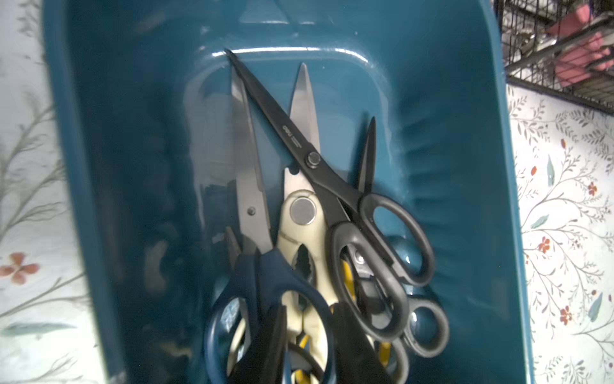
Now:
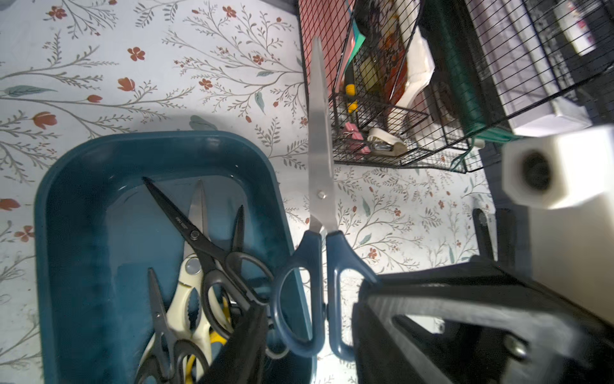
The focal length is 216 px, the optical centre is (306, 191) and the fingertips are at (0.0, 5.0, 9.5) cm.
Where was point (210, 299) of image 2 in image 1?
[340, 268]
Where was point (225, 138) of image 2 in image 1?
out of view
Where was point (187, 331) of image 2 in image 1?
[297, 313]
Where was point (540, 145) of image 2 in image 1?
out of view
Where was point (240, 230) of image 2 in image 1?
[370, 158]
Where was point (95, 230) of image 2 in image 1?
[170, 124]
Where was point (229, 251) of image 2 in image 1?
[362, 192]
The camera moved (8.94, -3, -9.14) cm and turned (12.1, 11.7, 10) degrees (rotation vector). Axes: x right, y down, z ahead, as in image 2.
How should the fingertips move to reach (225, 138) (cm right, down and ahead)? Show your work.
Same point in image 1: out of view, so can't triangulate
Estimated depth ≈ 20.5 cm
Right of the camera ≈ -7.7 cm
Down from the camera ≈ -4.7 cm
Offset = (right, down, depth) - fingertips = (-7.7, -4.7, 20.5) - (0.0, 5.0, 9.5) = (-7.7, -9.7, 11.0) cm
Between the fingers? no
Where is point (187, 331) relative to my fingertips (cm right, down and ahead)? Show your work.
Same point in image 1: (297, 313)
Lens distortion: small
With the camera's turn undone = (297, 313) rotated by (-12.1, -11.7, -10) degrees = (277, 390)
Parallax in x = 277 - 187 = 90 px
Pixels from centre = 277 - 306 = -29 px
Depth = (focal length × move right - pixels from centre × move ahead) / parallax = (216 × 8.94 - (-29) × (-9.14)) / 90 = (1931.04 - 265.06) / 90 = 1665.98 / 90 = 18.5 cm
Right of the camera ≈ -10.3 cm
Down from the camera ≈ 11.3 cm
Offset = (right, down, depth) - fingertips = (-10.3, 11.3, 18.5) - (0.0, 5.0, 9.5) = (-10.3, 6.3, 9.0) cm
Between the fingers? no
